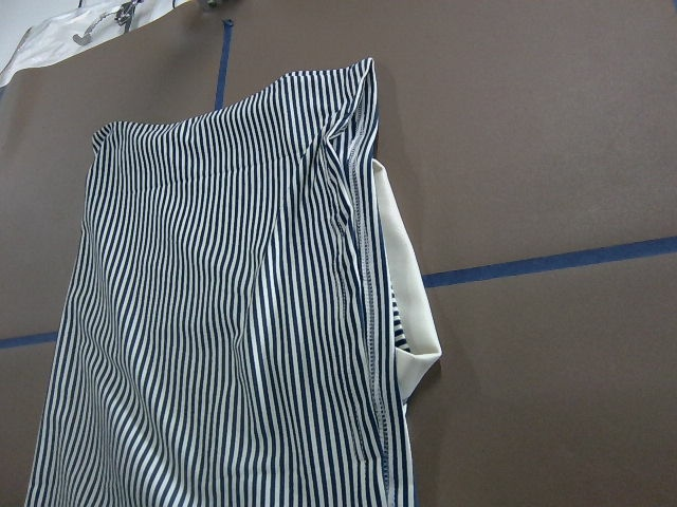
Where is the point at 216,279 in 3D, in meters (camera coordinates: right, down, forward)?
(-0.102, 0.023, 0.405)

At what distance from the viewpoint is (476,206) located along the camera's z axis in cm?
34.8

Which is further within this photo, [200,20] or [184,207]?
[200,20]

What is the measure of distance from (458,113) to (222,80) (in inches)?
10.54

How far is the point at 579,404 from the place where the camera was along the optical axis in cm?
27.5

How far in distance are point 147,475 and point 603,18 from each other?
0.476m

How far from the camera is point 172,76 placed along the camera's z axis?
55.8 centimetres

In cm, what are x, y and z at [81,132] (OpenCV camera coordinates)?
(-30.9, -14.3, 58.5)

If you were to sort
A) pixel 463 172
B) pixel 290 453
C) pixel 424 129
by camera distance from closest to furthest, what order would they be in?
pixel 290 453 < pixel 463 172 < pixel 424 129

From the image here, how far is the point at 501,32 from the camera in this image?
0.399 metres

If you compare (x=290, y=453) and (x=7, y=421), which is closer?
(x=290, y=453)

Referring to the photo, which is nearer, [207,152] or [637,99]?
[637,99]

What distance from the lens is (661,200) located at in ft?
0.984

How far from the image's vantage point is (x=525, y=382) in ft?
0.953

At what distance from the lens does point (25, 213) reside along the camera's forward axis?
563 mm

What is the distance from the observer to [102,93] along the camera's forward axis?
23.65 inches

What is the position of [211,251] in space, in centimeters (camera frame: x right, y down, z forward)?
(-11.1, 0.0, 42.3)

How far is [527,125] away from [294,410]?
0.858 ft

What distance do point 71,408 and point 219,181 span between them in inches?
9.23

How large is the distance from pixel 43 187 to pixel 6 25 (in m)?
0.741

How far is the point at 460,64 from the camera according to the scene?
15.86 inches

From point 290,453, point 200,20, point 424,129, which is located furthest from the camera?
point 200,20

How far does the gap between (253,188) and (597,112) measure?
27.8cm
